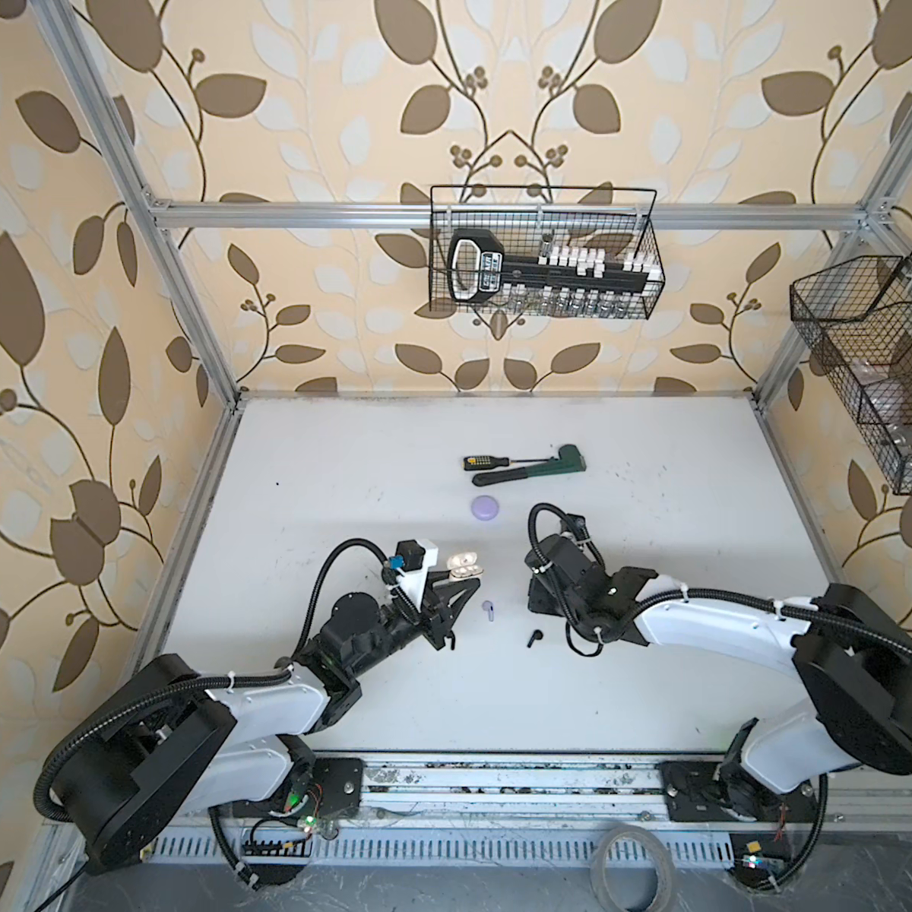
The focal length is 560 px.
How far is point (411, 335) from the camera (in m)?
1.14
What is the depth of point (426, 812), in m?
0.74
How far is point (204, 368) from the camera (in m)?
1.18
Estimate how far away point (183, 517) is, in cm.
109.2
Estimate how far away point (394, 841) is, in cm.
71.9
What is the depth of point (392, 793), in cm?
76.3
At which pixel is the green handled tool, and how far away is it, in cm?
(495, 470), 109.1 cm
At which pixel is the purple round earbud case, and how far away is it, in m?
(485, 507), 1.040 m
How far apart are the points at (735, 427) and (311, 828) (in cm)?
106.4
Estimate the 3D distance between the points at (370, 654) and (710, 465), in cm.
77.0
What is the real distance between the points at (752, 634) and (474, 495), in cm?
61.1
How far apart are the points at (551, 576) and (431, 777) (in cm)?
34.0
